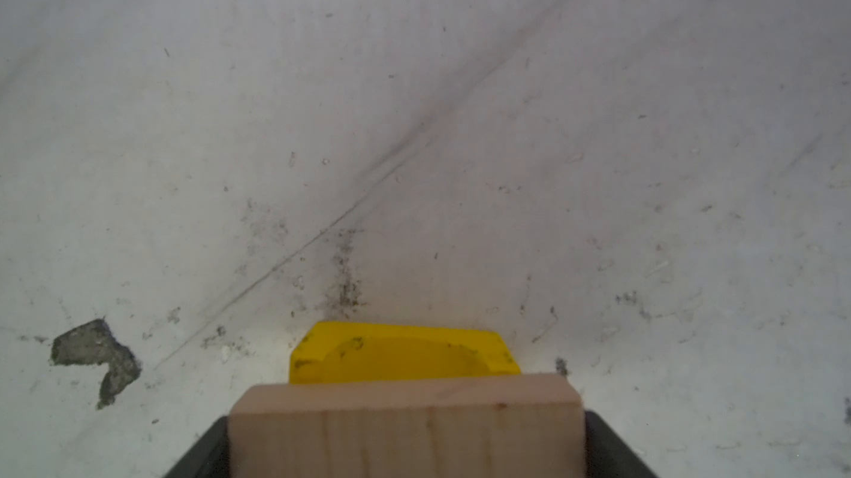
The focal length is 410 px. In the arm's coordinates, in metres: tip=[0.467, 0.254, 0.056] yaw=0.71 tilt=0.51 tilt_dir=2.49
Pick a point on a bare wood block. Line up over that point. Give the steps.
Bare wood block: pixel (456, 450)
Where the gripper would land: (399, 434)
Error right in the image ≈ 0.013 m
Error up in the image ≈ 0.005 m, ignoring height (the point only appears below the landing spot because of the viewpoint)
Image right, in the arm's axes = (cos(yaw), sin(yaw)) = (cos(0.71), sin(0.71)) = (0.758, 0.652)
Image up, in the arm's axes = (-sin(yaw), cos(yaw)) = (-0.652, 0.758)
Move = error right · image right + error up · image up = 0.013 · (0.758, 0.652) + 0.005 · (-0.652, 0.758) = (0.007, 0.012) m
Target = tip + move = (0.467, 0.254) + (0.007, 0.012) = (0.474, 0.266) m
Distance to move = √(0.007² + 0.012²) = 0.014 m
Lined up before moving (within 0.02 m)? 0.014 < 0.02, so yes
